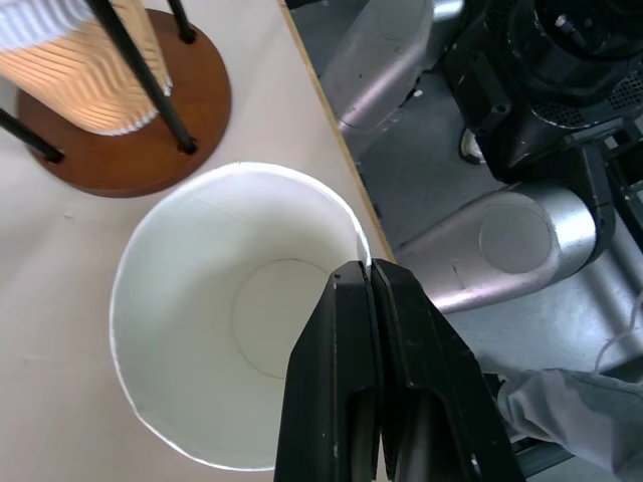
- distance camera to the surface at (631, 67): 25cm
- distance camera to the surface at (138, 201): 21cm
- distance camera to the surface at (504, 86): 29cm
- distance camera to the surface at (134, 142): 20cm
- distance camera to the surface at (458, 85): 33cm
